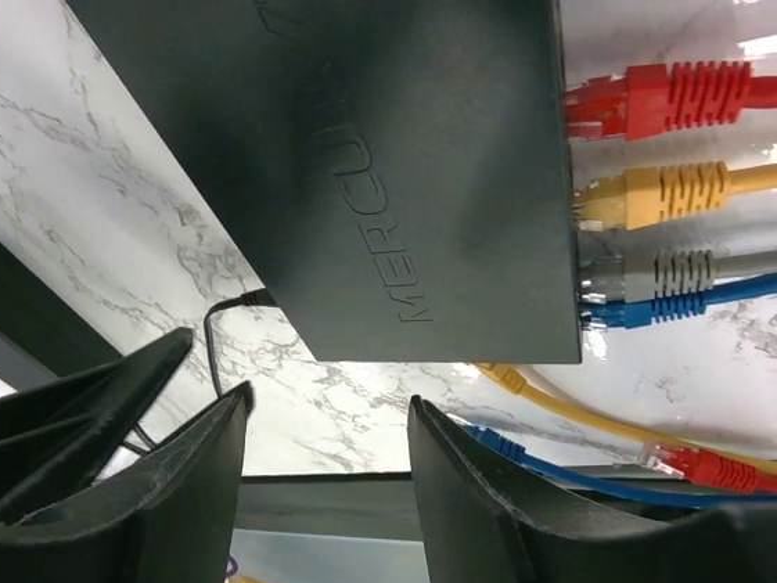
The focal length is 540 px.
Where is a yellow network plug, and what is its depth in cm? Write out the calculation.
Position in the image: (643, 197)
Opposite edges: (672, 166), (678, 216)
Apparent size = sqrt((678 - 672)^2 + (216 - 166)^2) = 50 px
True size ≈ 1.2 cm
Depth = focal length * true size / apparent size = 540 * 1.2 / 50 = 13.0 cm
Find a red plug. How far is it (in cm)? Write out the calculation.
Position in the image: (655, 100)
Opposite edges: (665, 66), (676, 128)
Apparent size = sqrt((676 - 665)^2 + (128 - 66)^2) = 63 px
True size ≈ 1.4 cm
Depth = focal length * true size / apparent size = 540 * 1.4 / 63 = 12.0 cm
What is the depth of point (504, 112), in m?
0.115
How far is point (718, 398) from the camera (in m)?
0.213
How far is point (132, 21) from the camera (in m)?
0.120
